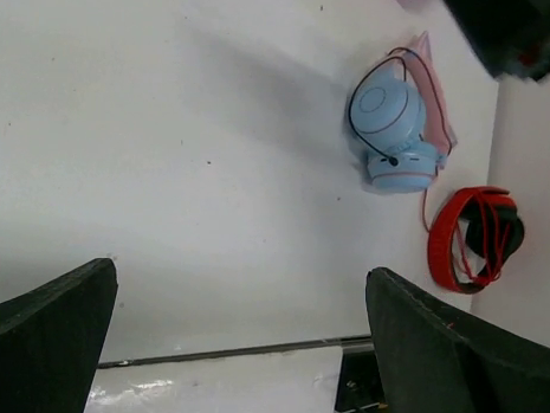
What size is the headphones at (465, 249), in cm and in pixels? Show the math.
Real size ≈ 18.4 cm
Endpoints: (441, 286), (507, 190)
Size in the image = sqrt((507 - 441)^2 + (286 - 190)^2) = 116 px
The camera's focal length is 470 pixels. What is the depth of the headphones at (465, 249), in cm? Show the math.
Depth = focal length * real size / size in the image = 470 * 18.4 / 116 = 74.6 cm
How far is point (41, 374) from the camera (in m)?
0.100
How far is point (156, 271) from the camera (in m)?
0.391
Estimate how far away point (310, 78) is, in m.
0.499
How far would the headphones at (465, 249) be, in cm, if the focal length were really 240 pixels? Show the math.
Depth = focal length * real size / size in the image = 240 * 18.4 / 116 = 38.1 cm
